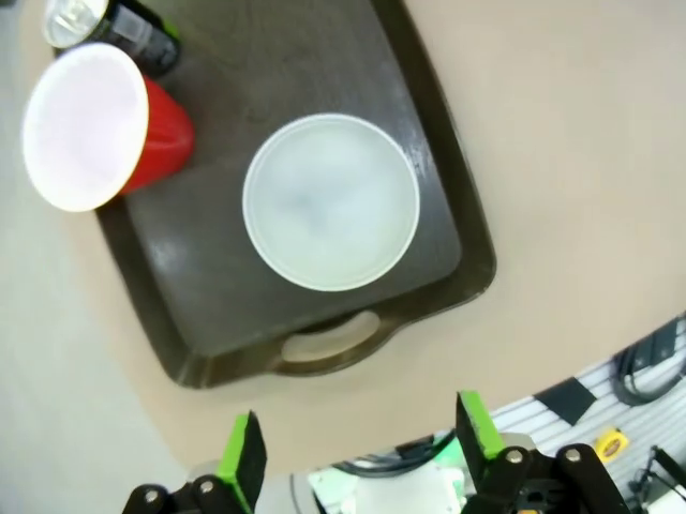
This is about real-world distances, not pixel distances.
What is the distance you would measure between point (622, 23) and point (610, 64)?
0.218ft

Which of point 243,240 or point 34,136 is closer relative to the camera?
point 34,136

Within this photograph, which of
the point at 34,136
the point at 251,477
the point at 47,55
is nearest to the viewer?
the point at 251,477

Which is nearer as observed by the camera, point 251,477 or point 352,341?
point 251,477

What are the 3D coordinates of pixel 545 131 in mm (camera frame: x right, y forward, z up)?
(185, 294, 118)

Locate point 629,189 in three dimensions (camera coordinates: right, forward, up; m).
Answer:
(0.305, 0.315, 0.079)

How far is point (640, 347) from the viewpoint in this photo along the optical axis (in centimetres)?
45.2

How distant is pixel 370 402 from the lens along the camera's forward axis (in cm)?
34.0

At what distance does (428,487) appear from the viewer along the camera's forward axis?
477 millimetres

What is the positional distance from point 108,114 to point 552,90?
345 millimetres

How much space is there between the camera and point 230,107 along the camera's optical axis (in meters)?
0.27

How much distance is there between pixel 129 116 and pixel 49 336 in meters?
0.33

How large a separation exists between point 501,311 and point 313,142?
22.0 cm

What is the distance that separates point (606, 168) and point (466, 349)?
0.23m

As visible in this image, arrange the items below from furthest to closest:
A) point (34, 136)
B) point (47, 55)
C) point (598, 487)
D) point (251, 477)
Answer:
point (47, 55)
point (34, 136)
point (251, 477)
point (598, 487)

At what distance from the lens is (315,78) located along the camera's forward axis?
0.27 m

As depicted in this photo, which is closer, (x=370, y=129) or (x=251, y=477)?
(x=251, y=477)

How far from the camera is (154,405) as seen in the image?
1.063 feet

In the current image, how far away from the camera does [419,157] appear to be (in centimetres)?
28.2

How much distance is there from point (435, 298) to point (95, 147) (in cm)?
26.0

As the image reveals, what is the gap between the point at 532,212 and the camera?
31.0cm

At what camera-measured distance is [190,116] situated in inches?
10.63

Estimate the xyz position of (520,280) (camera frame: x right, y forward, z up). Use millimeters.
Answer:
(168, 325, -13)
